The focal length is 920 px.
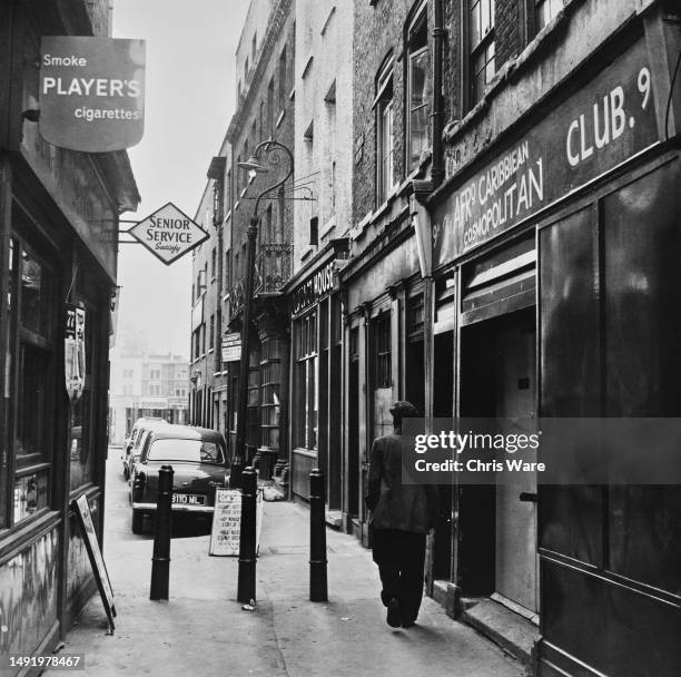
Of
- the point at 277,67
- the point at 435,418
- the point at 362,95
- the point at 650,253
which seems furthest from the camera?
the point at 277,67

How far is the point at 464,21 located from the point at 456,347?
10.8ft

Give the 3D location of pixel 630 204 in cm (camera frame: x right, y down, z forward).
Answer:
(159, -73, 506)

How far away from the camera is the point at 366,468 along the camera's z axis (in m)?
12.7

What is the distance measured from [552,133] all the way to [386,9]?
7.23m

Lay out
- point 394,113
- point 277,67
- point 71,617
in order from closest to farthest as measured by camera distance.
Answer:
1. point 71,617
2. point 394,113
3. point 277,67

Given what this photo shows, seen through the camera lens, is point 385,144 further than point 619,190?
Yes

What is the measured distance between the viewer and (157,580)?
28.1ft

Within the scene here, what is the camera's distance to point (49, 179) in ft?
18.8

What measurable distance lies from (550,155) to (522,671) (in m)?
3.54

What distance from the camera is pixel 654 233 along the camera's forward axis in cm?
478

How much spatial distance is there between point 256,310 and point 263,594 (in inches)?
536

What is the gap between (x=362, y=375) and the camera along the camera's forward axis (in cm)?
1305

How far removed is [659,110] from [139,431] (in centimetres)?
2015

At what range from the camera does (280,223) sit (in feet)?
75.7

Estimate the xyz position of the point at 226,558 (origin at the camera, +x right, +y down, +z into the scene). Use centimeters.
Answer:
(-134, 258, 1085)

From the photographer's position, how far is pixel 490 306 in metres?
7.58

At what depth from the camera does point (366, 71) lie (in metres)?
14.1

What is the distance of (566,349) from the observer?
5.85m

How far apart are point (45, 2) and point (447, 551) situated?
6010mm

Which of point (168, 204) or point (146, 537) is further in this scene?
point (146, 537)

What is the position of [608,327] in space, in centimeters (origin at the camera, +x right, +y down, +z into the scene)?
(153, -6, 529)
